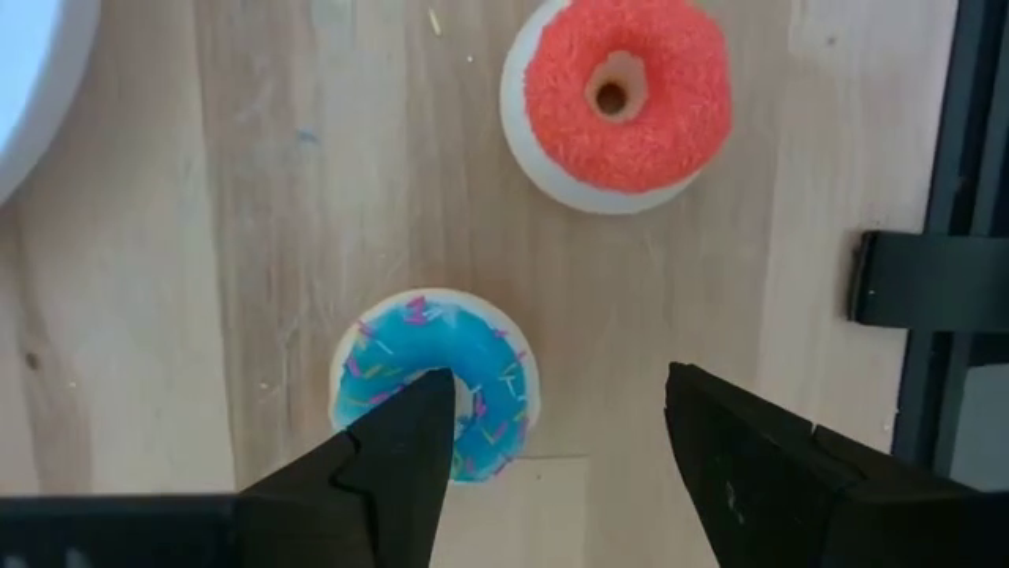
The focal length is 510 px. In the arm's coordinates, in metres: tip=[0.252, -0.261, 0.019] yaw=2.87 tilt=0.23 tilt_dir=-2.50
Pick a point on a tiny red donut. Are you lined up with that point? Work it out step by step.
Tiny red donut: pixel (615, 98)
Going straight down, the gripper lands at: (540, 354)
Error right in the image ≈ 0.015 m
Error up in the image ≈ 0.059 m
Image right, in the arm's axes = (cos(yaw), sin(yaw)) = (cos(2.87), sin(2.87)) = (-0.963, 0.268)
Image up, in the arm's axes = (-sin(yaw), cos(yaw)) = (-0.268, -0.963)
Move = error right × image right + error up × image up = 0.015 × (-0.963, 0.268) + 0.059 × (-0.268, -0.963) = (-0.030, -0.053) m
Target = tip + move = (0.252, -0.261) + (-0.030, -0.053) = (0.222, -0.314) m
Length of the move = √((-0.030)² + (-0.053)²) = 0.061 m
Lined up (within 0.02 m)? 0.061 ≥ 0.02, so no
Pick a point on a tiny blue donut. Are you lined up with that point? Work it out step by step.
Tiny blue donut: pixel (429, 340)
Going straight down, the gripper lands at: (540, 354)
Error right in the image ≈ -0.027 m
Error up in the image ≈ 0.007 m
Image right, in the arm's axes = (cos(yaw), sin(yaw)) = (cos(2.87), sin(2.87)) = (-0.963, 0.268)
Image up, in the arm's axes = (-sin(yaw), cos(yaw)) = (-0.268, -0.963)
Move = error right × image right + error up × image up = -0.027 × (-0.963, 0.268) + 0.007 × (-0.268, -0.963) = (0.024, -0.014) m
Target = tip + move = (0.252, -0.261) + (0.024, -0.014) = (0.276, -0.275) m
Length of the move = √(0.024² + (-0.014)²) = 0.028 m
Lined up (within 0.02 m)? 0.028 ≥ 0.02, so no
